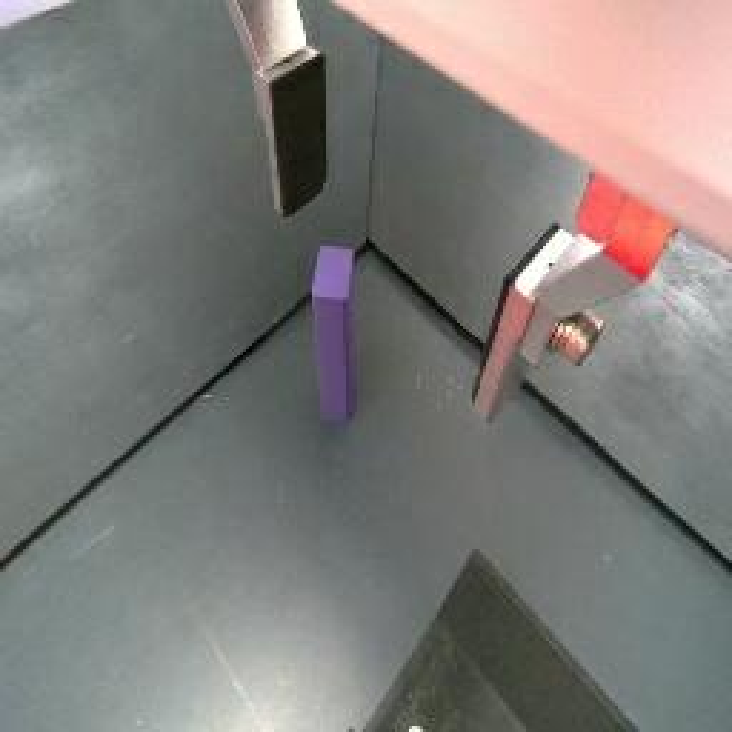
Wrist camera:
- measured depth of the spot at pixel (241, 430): 33.1cm
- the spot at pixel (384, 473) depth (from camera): 31.5cm
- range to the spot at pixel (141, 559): 28.7cm
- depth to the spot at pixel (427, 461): 31.9cm
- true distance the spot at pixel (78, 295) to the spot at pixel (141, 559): 13.7cm
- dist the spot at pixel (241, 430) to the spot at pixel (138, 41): 21.8cm
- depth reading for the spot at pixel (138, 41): 31.0cm
